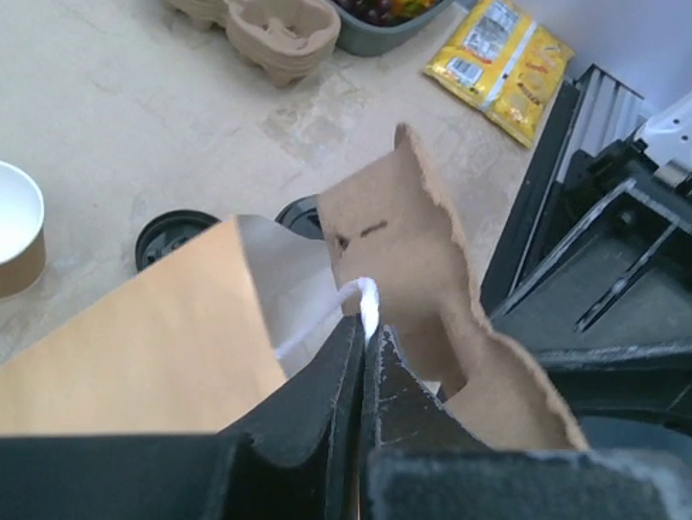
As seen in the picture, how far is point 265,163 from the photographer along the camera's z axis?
585 millimetres

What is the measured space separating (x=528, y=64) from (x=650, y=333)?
0.666 m

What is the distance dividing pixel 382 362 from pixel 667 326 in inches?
4.57

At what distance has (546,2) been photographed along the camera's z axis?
0.784 metres

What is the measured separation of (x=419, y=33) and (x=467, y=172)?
0.225m

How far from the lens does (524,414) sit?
139mm

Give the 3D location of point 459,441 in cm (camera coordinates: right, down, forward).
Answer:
(1.6, 2.5, 7.5)

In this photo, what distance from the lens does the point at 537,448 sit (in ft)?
0.437

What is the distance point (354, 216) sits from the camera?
0.216 metres

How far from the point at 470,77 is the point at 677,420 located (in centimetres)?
58.4

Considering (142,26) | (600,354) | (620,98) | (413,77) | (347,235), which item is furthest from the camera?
(620,98)

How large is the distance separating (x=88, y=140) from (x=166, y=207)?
0.098 m

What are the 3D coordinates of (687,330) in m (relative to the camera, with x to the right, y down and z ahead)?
(0.111, 0.023, 0.170)

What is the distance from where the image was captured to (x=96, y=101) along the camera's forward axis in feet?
1.837

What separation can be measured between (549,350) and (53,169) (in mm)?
489

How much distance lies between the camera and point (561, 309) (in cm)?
18.4

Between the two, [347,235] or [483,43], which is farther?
[483,43]

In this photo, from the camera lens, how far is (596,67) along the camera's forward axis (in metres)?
0.822

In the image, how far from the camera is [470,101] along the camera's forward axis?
0.697m

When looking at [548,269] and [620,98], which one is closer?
[548,269]

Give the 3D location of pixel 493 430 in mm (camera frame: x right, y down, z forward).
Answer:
(38, 44, 143)

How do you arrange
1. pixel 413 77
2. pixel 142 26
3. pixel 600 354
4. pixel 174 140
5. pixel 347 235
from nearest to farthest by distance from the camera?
pixel 600 354
pixel 347 235
pixel 174 140
pixel 142 26
pixel 413 77
